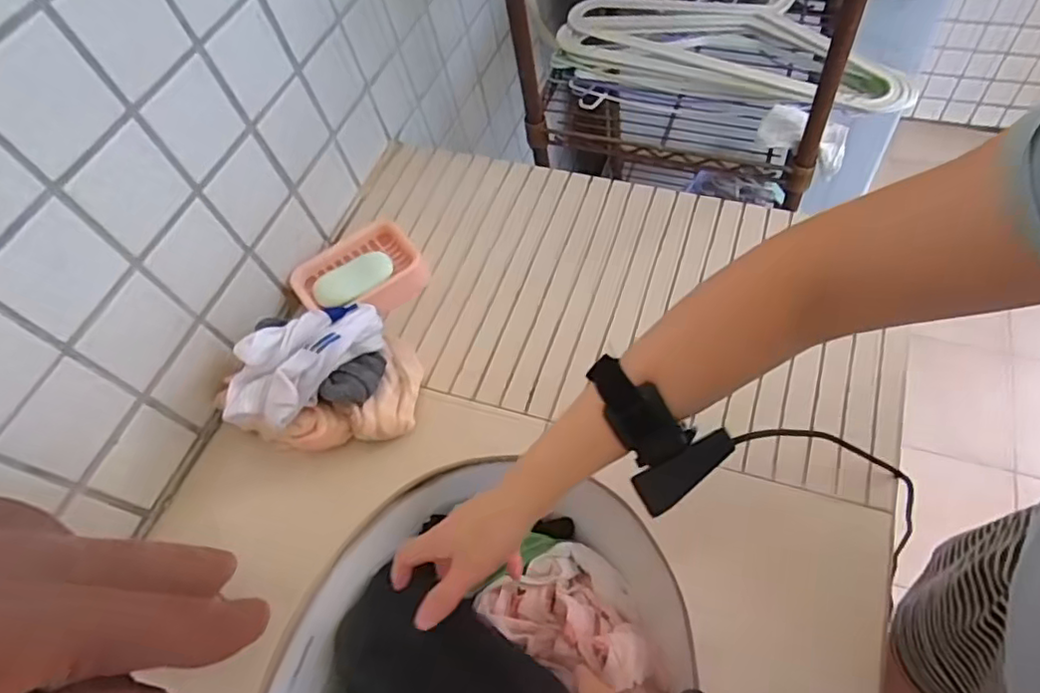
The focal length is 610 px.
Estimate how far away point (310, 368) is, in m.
0.491
